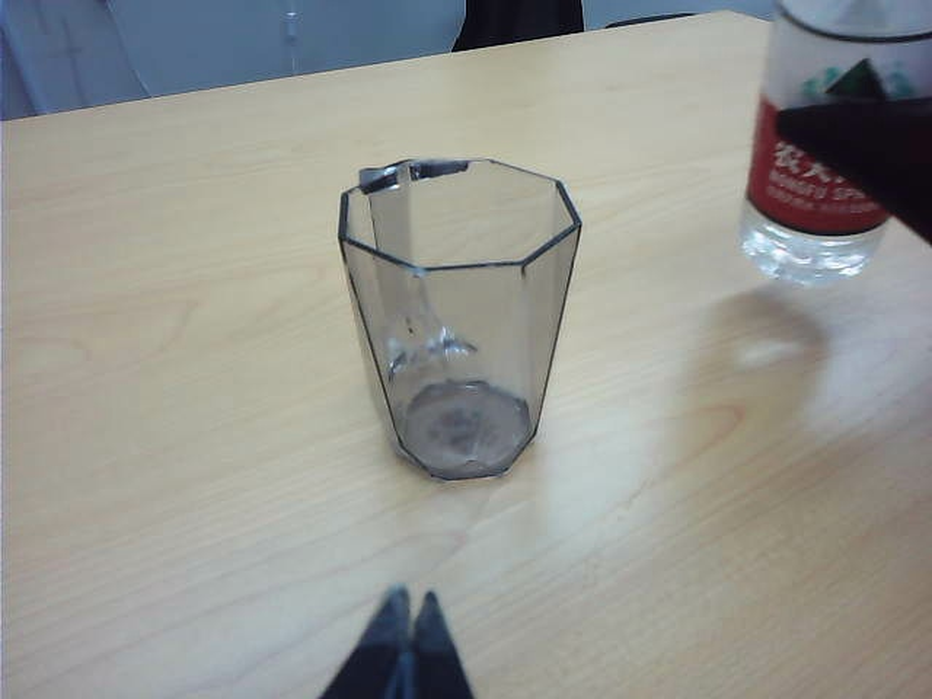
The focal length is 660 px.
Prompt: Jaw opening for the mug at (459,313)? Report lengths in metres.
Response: About 0.068m

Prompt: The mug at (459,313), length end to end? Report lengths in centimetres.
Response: About 12.2cm

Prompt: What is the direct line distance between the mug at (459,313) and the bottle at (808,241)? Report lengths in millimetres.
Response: About 185mm

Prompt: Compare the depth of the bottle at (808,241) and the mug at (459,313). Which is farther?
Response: The bottle

